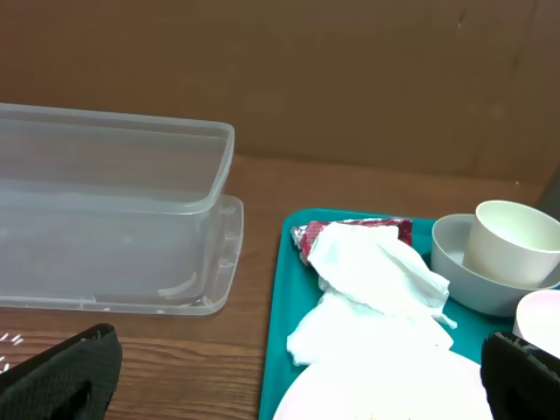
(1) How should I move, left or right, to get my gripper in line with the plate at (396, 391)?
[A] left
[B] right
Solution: B
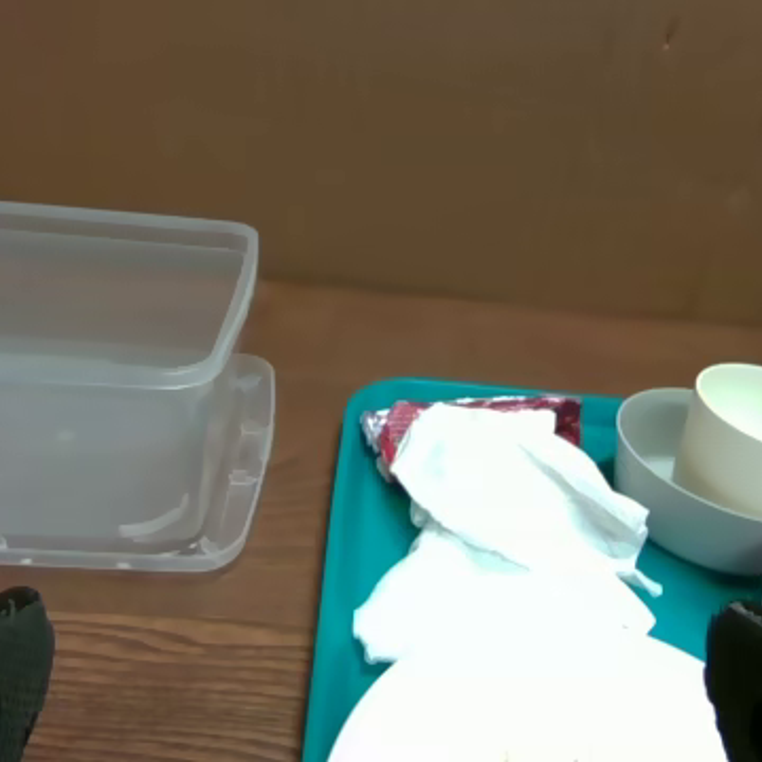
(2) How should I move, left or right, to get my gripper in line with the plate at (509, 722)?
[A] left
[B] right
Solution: B
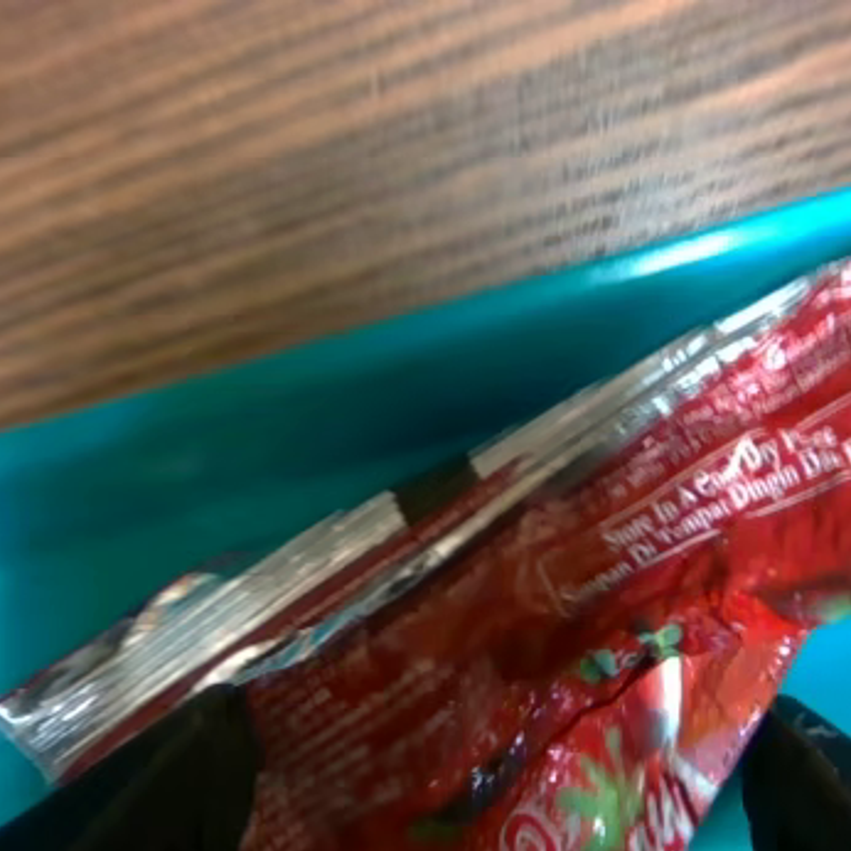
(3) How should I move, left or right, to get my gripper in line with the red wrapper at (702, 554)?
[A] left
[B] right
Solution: B
